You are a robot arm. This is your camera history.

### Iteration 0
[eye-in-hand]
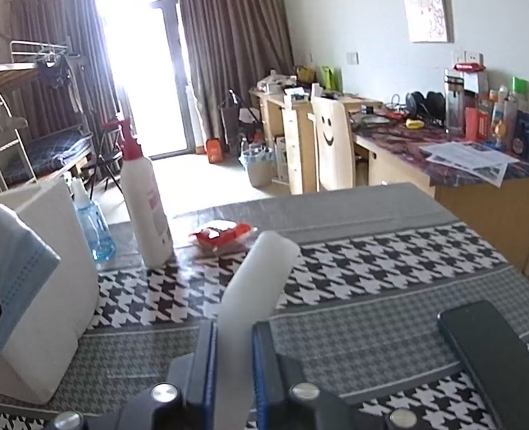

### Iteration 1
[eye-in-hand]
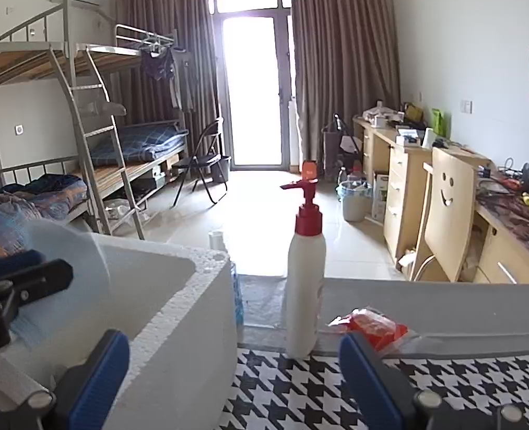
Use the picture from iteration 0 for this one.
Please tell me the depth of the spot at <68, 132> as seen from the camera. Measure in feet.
approximately 10.5ft
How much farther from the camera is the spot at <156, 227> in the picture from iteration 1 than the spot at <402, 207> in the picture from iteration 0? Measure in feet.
6.6ft
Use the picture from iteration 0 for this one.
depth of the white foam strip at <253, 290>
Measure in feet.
approximately 0.4ft
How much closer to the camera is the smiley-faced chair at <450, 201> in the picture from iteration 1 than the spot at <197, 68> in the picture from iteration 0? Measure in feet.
7.8ft
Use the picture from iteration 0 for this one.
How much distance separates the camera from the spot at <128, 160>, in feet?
approximately 1.2ft
